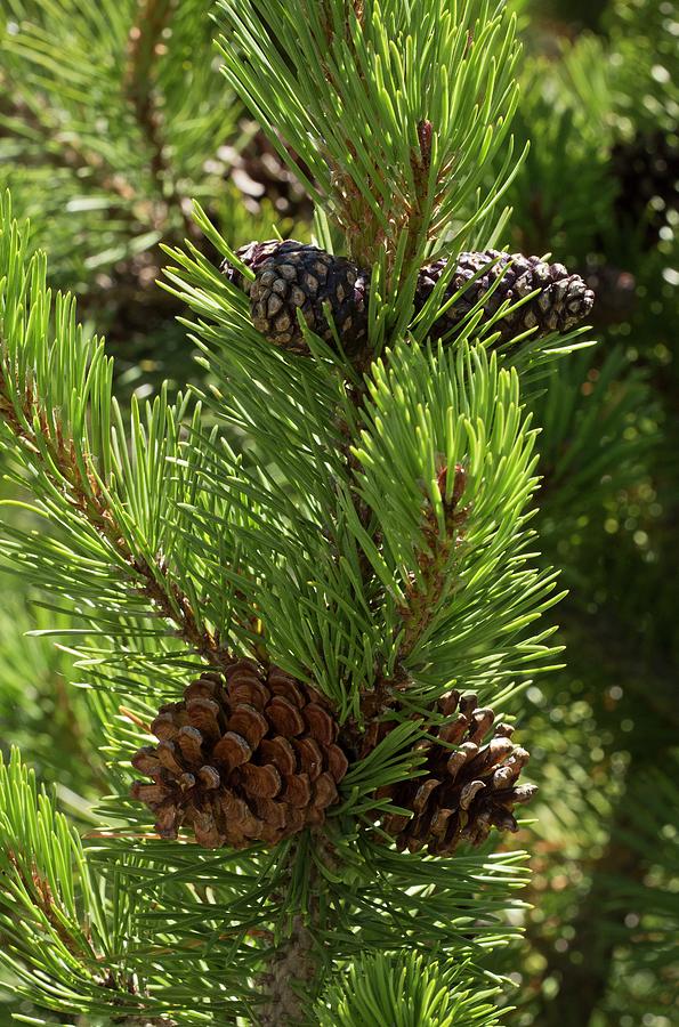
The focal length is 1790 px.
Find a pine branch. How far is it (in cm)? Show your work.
Position in the image: (433, 563)
Edge pixels: (403, 658), (460, 465)
Span in pixels = √((460 − 403)² + (658 − 465)²) = 201 px
True span ≈ 4.4 cm
Depth = focal length × true span ÷ span in pixels = 1790 × 4.4 ÷ 201 = 39.2 cm
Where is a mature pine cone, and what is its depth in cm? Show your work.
Position in the image: (242, 758)
Edge pixels: (132, 792), (336, 730)
Span in pixels = √((336 − 132)² + (792 − 730)²) = 213 px
True span ≈ 5.0 cm
Depth = focal length × true span ÷ span in pixels = 1790 × 5.0 ÷ 213 = 42.0 cm
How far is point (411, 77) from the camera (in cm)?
38.8
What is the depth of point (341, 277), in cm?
40.7
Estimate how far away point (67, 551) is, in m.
0.424
